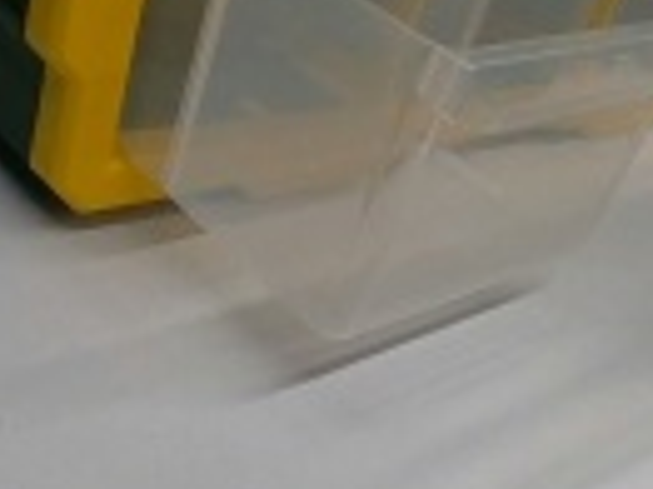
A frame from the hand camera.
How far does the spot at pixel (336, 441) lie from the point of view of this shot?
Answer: Approximately 27.4 cm.
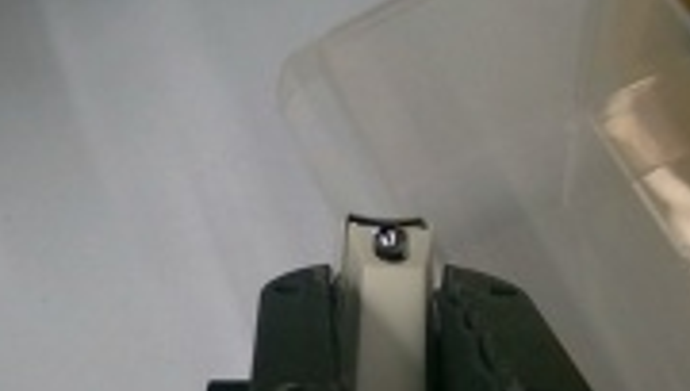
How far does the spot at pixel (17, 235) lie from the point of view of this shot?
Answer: Approximately 28.6 cm.
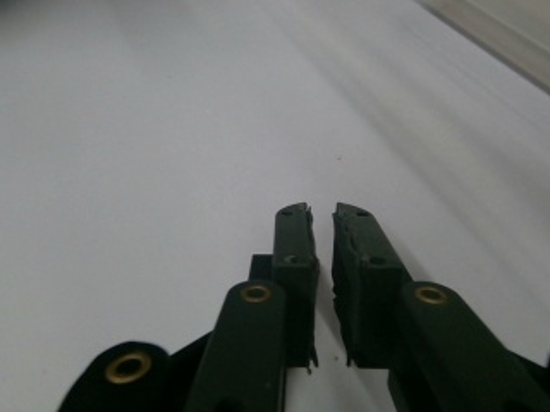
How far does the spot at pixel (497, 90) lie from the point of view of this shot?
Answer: Approximately 14.7 cm.
